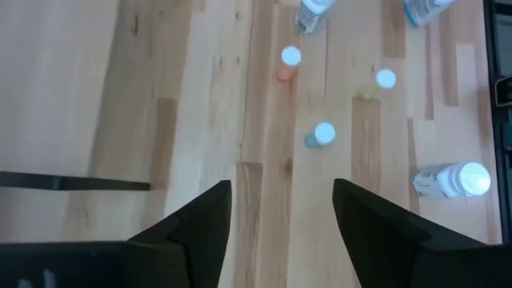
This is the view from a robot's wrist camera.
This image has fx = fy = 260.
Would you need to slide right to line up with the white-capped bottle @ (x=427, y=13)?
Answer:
yes
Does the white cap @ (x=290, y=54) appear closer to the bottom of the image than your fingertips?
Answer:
No.
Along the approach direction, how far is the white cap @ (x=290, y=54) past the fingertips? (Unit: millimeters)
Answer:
That'd be 267mm.
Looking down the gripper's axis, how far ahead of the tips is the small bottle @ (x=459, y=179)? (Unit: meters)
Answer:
0.18m more.
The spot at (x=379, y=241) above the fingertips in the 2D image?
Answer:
No.
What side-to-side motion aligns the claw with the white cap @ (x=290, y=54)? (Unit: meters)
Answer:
Probably 0.03m right.
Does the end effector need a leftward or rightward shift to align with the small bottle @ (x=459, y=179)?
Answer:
Right, no doubt.
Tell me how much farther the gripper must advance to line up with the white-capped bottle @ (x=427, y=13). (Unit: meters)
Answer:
Still 0.35m.
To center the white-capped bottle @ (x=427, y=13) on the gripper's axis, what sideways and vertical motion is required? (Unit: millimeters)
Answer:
Go 252mm right and 115mm up.
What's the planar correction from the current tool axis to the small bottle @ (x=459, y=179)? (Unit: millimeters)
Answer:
Move the gripper 231mm right and 87mm down.
